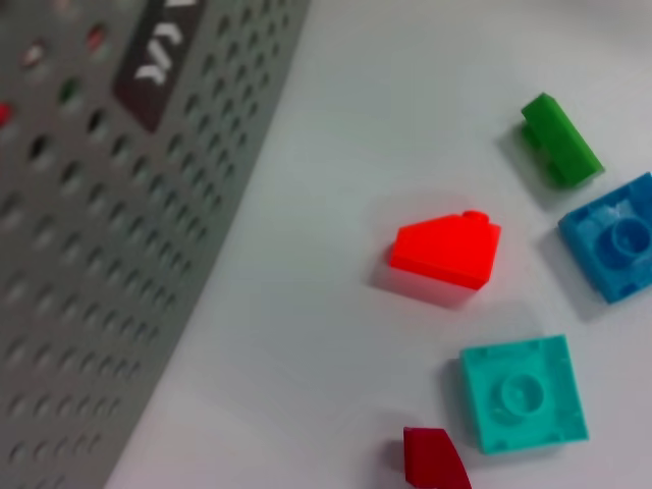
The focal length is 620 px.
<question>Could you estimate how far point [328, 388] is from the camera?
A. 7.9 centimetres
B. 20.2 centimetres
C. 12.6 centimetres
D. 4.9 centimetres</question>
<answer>B.</answer>
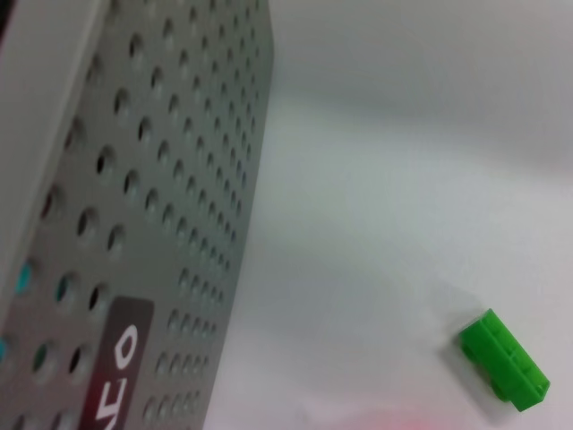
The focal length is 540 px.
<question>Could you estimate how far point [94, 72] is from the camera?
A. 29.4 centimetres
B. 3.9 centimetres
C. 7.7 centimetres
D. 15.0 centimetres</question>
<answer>C.</answer>
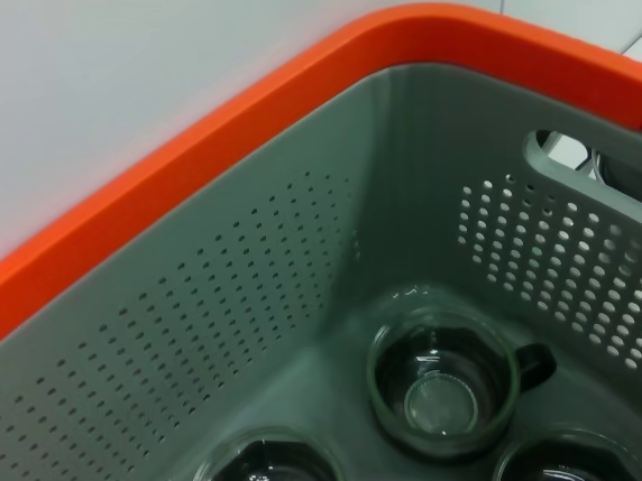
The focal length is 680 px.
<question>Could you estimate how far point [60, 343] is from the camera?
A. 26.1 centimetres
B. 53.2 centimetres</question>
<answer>A.</answer>
